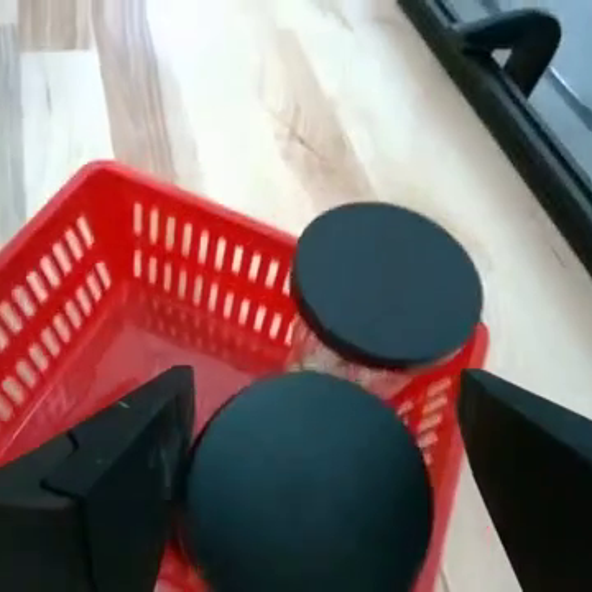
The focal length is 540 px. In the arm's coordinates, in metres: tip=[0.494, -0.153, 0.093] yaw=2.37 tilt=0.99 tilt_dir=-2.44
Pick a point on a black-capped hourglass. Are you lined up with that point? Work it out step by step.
Black-capped hourglass: at (383, 288)
Where the gripper would land if lowered straight down: (328, 388)
Gap right in the picture ≈ 0.014 m
Gap up in the picture ≈ 0.026 m
Picture right, in the arm's axes = (cos(yaw), sin(yaw)) = (cos(2.37), sin(2.37)) = (-0.717, 0.697)
Picture up, in the arm's axes = (-sin(yaw), cos(yaw)) = (-0.697, -0.717)
Move = gap right * picture right + gap up * picture up = 0.014 * (-0.717, 0.697) + 0.026 * (-0.697, -0.717) = (-0.028, -0.009) m
Goal = tip + move = (0.494, -0.153) + (-0.028, -0.009) = (0.466, -0.162) m
Distance to move = sqrt((-0.028)^2 + (-0.009)^2) = 0.029 m
Lined up (within 0.02 m)? 0.029 >= 0.02, so no
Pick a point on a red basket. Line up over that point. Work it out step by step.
Red basket: at (13, 354)
Where the gripper would land if lowered straight down: (328, 388)
Gap right in the picture ≈ -0.092 m
Gap up in the picture ≈ 0.042 m
Picture right, in the arm's axes = (cos(yaw), sin(yaw)) = (cos(2.37), sin(2.37)) = (-0.717, 0.697)
Picture up, in the arm's axes = (-sin(yaw), cos(yaw)) = (-0.697, -0.717)
Move = gap right * picture right + gap up * picture up = -0.092 * (-0.717, 0.697) + 0.042 * (-0.697, -0.717) = (0.037, -0.094) m
Goal = tip + move = (0.494, -0.153) + (0.037, -0.094) = (0.531, -0.247) m
Distance to move = sqrt(0.037^2 + (-0.094)^2) = 0.101 m
Lined up to begin with (within 0.02 m)? 0.101 >= 0.02, so no
